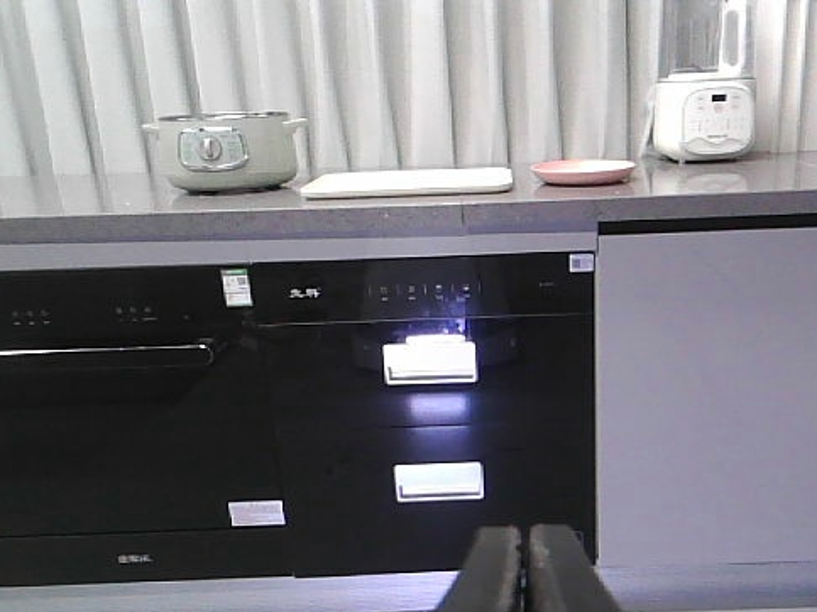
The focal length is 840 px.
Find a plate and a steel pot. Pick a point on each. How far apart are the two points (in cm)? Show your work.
Plate: pixel (562, 173), depth ≈ 150.4 cm
Steel pot: pixel (208, 151), depth ≈ 150.2 cm
Difference in the image plane ≈ 63.0 cm
Depth difference = 150.4 - 150.2 = 0.2 cm
Straight-line distance = sqrt(difference in the image plane^2 + depth difference^2) = sqrt(63.0^2 + 0.2^2) = 63.0 cm
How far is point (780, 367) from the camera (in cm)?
149.1
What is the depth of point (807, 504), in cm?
159.2
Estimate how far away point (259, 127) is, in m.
1.535
